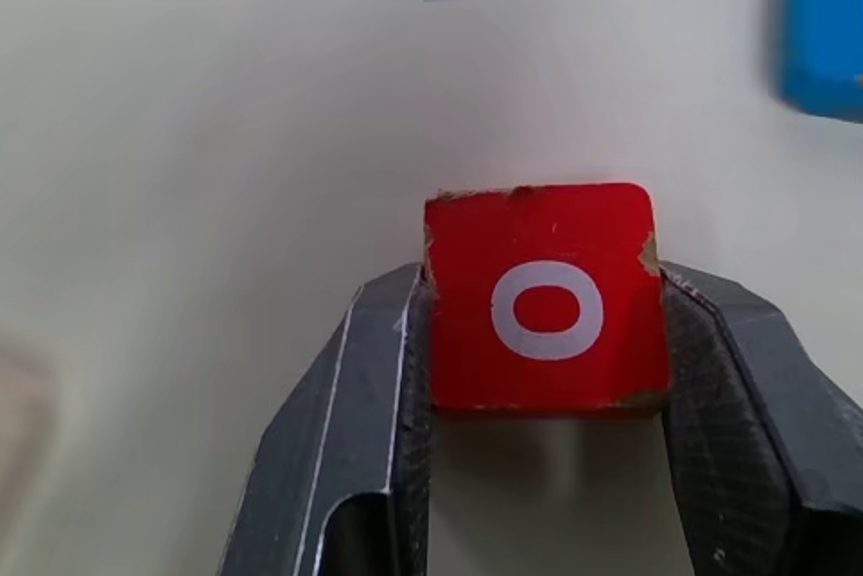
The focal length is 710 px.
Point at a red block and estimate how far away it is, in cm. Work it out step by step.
Position in the image: (544, 273)
Opposite edges: (542, 188), (551, 412)
Size in the image = √((551 - 542)² + (412 - 188)²) = 224 px
Real size ≈ 3.0 cm
Depth = focal length · real size / size in the image = 710 · 3.0 / 224 = 9.5 cm
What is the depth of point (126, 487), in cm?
9.3
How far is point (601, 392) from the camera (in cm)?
8.7
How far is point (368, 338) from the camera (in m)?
0.075
